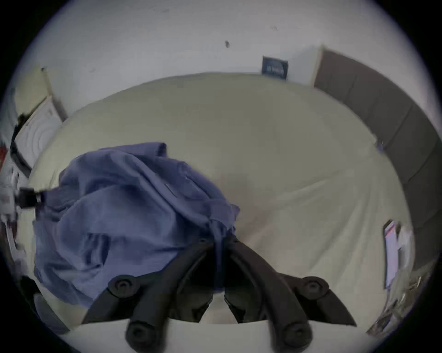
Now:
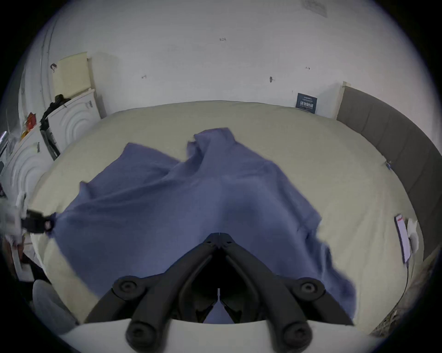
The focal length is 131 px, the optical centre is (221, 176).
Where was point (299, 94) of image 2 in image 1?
[265, 58]
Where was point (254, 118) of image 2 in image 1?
[191, 93]
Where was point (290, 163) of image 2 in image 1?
[206, 158]
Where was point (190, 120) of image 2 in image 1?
[120, 113]
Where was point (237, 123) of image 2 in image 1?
[165, 105]
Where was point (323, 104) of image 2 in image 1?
[296, 69]
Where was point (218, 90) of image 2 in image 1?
[168, 66]
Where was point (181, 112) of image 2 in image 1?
[120, 102]
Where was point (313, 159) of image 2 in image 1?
[253, 143]
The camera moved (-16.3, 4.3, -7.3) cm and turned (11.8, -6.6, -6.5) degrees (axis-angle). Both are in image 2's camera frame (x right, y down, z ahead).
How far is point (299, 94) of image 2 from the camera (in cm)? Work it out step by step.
Same point in image 1: (265, 58)
Lens distortion: too large to triangulate
Depth ≈ 72.3 cm
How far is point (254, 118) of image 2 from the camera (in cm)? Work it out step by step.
Same point in image 1: (191, 93)
Lens distortion: too large to triangulate
Depth ≈ 50.2 cm
